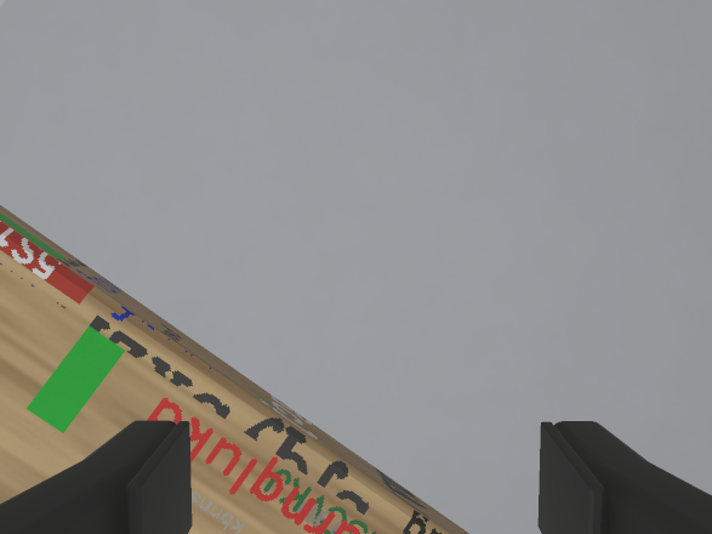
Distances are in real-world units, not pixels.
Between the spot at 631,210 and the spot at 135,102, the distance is 66 cm.
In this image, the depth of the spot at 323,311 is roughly 91 cm.
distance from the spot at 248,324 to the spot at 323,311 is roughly 9 cm
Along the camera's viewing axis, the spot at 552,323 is 95 cm out.
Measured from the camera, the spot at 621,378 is 97 cm away.
